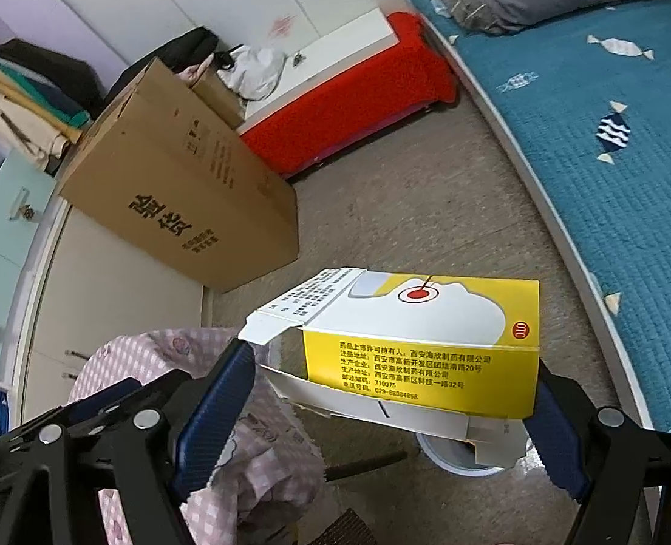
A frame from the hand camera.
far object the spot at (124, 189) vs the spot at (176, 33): spot at (176, 33)
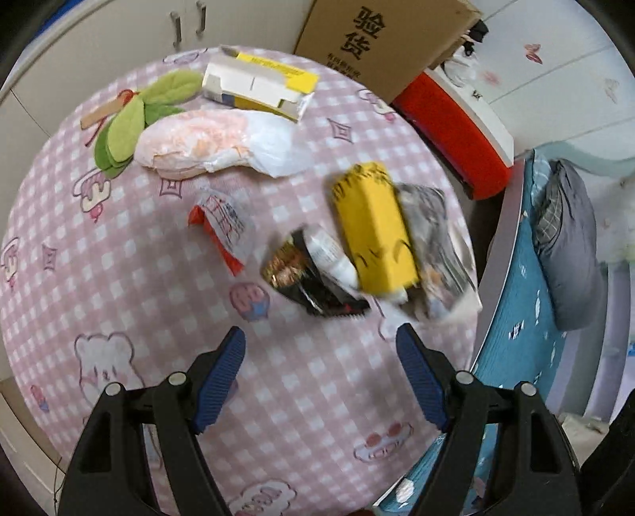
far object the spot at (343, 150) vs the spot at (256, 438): spot at (343, 150)
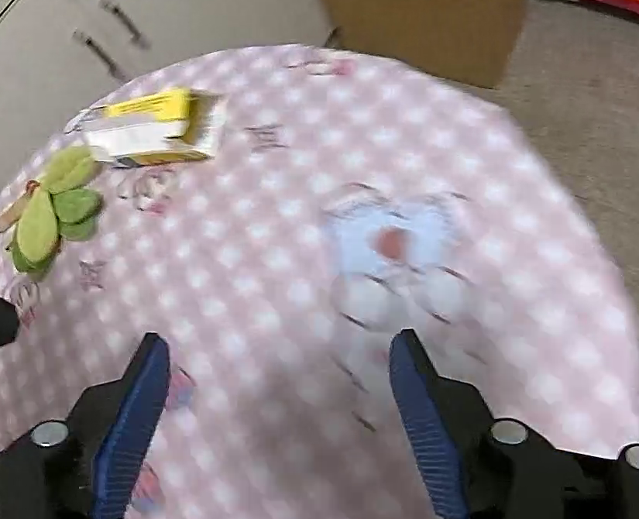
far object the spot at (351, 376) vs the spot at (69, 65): spot at (69, 65)
